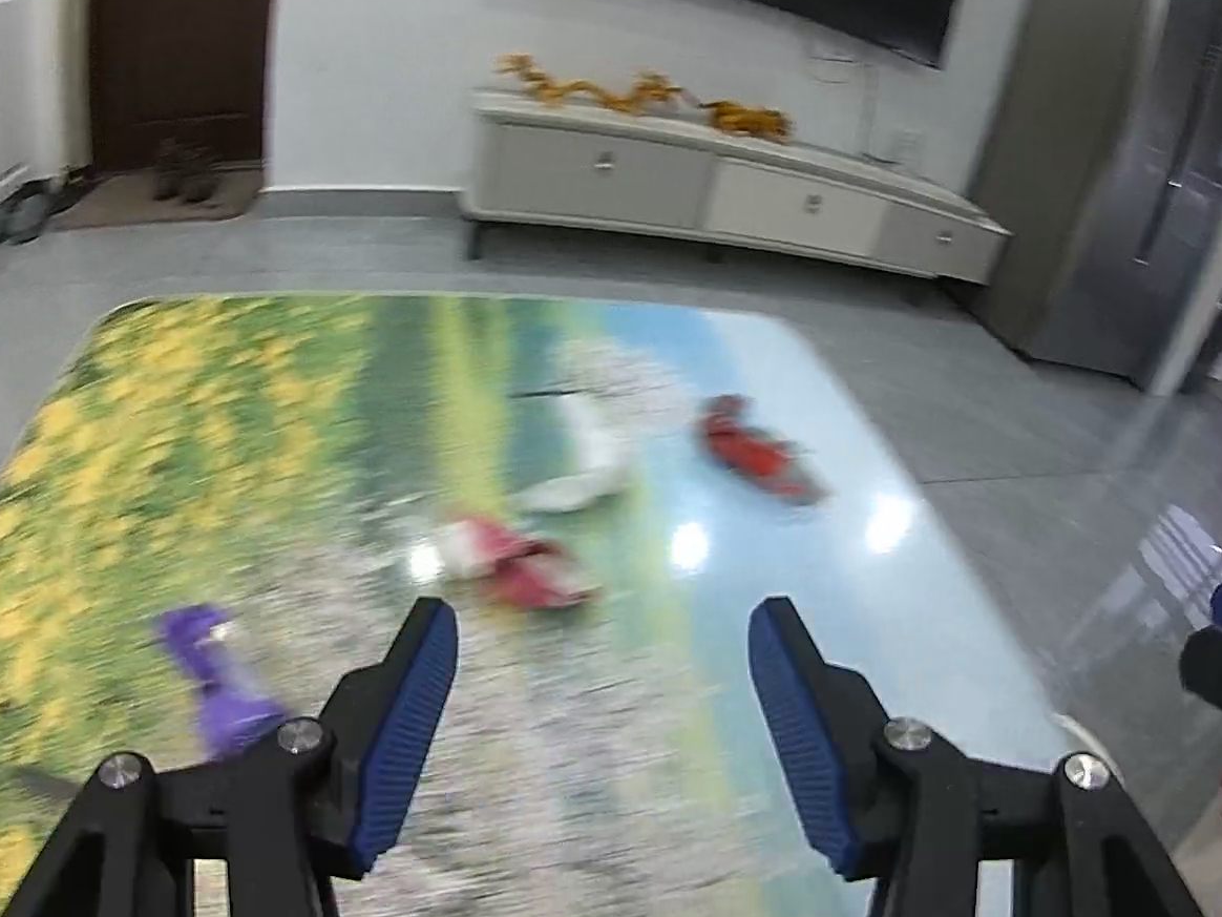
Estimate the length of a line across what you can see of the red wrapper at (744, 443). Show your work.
Real size ~ 8.8 cm
Opposite edges: (704, 404), (807, 505)
Size in the image = sqrt((807 - 704)**2 + (505 - 404)**2) = 144 px
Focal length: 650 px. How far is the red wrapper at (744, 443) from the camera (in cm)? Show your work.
Distance = focal length * real size / size in the image = 650 * 8.8 / 144 = 39.7 cm
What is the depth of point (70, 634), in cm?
20.8
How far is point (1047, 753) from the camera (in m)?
0.250
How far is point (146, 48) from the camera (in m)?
1.622
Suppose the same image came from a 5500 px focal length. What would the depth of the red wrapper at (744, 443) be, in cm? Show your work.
Distance = focal length * real size / size in the image = 5500 * 8.8 / 144 = 336.1 cm
